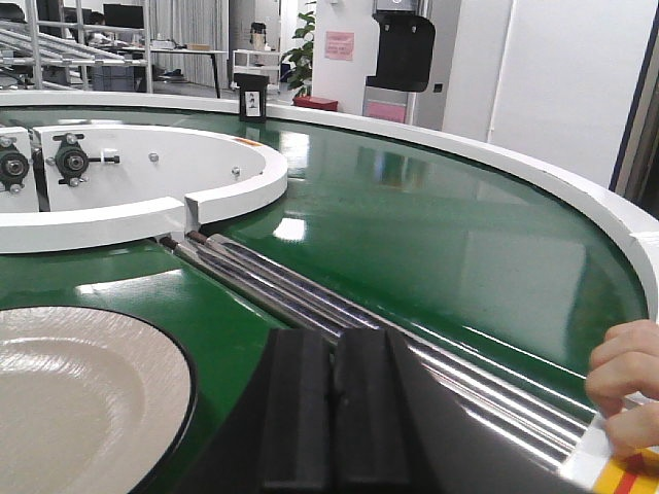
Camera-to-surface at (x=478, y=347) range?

46.3 centimeters.

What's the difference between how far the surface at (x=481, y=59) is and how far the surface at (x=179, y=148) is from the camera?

206.1 centimeters.

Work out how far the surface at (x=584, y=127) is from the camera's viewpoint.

288.4 centimeters.

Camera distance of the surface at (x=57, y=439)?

30.0 centimeters.

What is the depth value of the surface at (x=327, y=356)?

10.4 centimeters.

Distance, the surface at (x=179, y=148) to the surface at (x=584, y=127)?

254.8 centimeters.

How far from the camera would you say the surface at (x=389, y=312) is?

51.4 centimeters.

